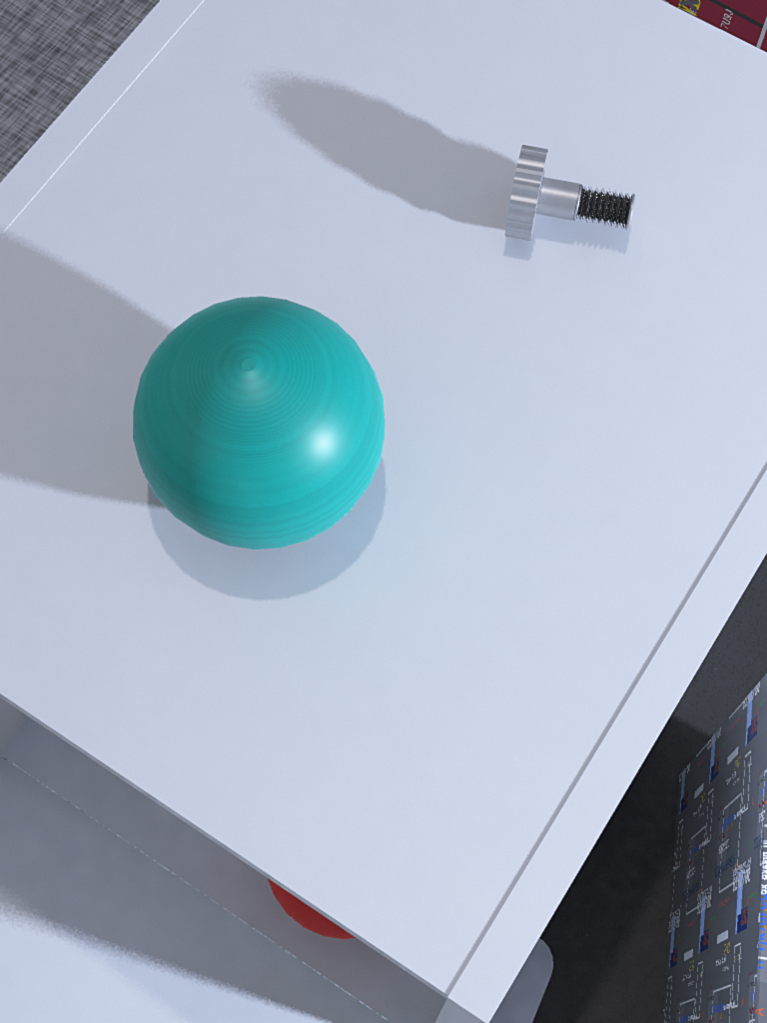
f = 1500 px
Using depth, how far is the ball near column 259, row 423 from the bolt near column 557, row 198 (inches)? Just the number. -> 5.5
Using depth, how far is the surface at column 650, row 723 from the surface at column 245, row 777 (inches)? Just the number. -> 4.5
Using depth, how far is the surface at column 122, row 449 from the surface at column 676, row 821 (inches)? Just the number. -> 15.4
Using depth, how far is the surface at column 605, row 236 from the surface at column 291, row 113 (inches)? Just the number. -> 4.5
